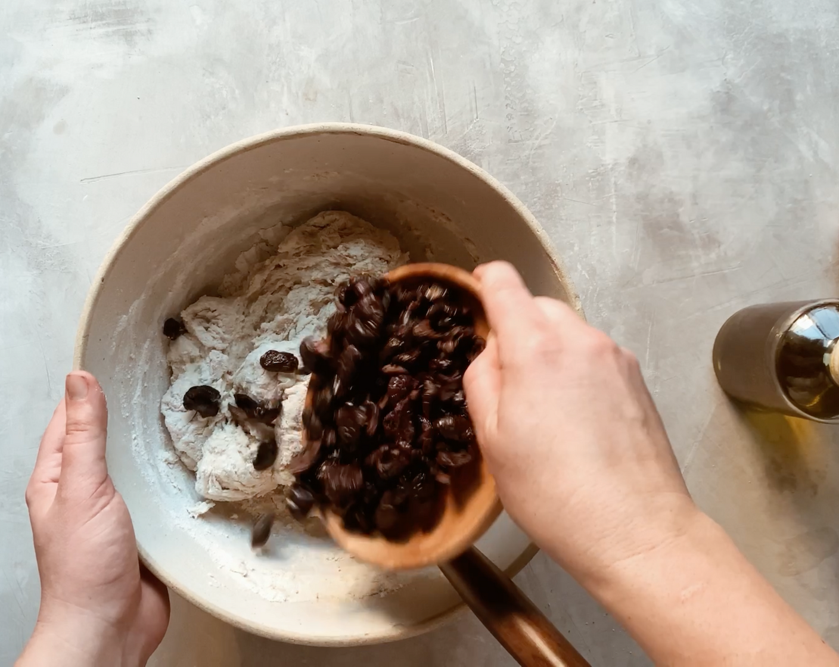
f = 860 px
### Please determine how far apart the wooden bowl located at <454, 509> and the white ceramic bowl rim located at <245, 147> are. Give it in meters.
approx 0.208m

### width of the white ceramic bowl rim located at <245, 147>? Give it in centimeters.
My estimate is 25.3cm.

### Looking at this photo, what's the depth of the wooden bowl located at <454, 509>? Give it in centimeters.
About 43.9cm.

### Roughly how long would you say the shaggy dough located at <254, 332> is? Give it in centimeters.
18.4cm end to end.

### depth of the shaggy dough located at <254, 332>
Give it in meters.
The camera is 0.519m from the shaggy dough located at <254, 332>.

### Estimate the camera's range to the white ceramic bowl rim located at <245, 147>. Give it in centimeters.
Maybe 42.1cm.

